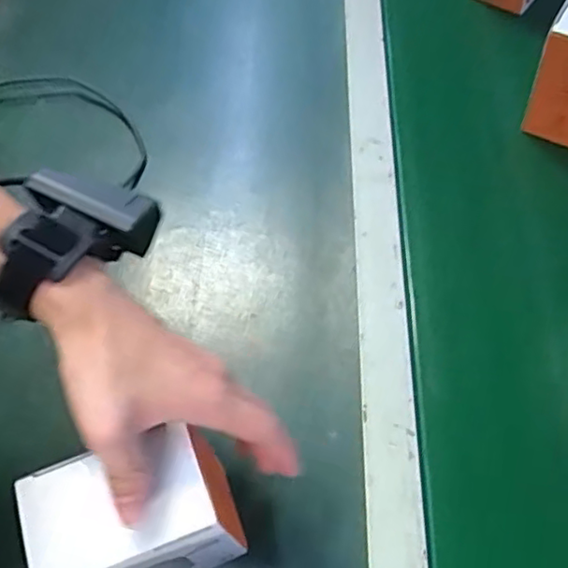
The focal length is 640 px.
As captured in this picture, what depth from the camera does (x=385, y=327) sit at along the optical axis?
0.504 meters

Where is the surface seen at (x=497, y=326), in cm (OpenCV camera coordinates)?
(17.8, 3.5, 52.2)

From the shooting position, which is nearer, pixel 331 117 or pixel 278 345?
pixel 278 345

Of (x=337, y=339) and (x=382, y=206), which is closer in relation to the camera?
(x=337, y=339)

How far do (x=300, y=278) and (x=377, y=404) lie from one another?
126mm

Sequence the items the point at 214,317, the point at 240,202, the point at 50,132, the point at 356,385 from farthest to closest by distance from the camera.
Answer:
1. the point at 50,132
2. the point at 240,202
3. the point at 214,317
4. the point at 356,385

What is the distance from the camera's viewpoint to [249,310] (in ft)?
1.722

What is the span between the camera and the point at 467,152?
2.415 feet

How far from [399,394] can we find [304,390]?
0.071 metres

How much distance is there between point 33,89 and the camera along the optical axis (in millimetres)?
668

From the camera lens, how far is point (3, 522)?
0.493 m

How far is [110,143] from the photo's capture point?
25.14 inches

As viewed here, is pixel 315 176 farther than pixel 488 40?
No

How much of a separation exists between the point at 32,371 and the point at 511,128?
0.534 meters

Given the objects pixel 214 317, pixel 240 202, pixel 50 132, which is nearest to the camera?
pixel 214 317

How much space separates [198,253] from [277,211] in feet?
0.261

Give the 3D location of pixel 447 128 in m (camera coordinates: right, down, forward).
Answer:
(0.200, -0.189, 0.772)

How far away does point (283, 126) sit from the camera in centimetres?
64.4

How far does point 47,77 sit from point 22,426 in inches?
14.03

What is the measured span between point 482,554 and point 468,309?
21.4 centimetres

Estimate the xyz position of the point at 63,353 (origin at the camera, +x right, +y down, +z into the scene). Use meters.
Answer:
(-0.106, 0.033, 0.312)

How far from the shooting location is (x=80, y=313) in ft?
1.047

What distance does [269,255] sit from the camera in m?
0.549
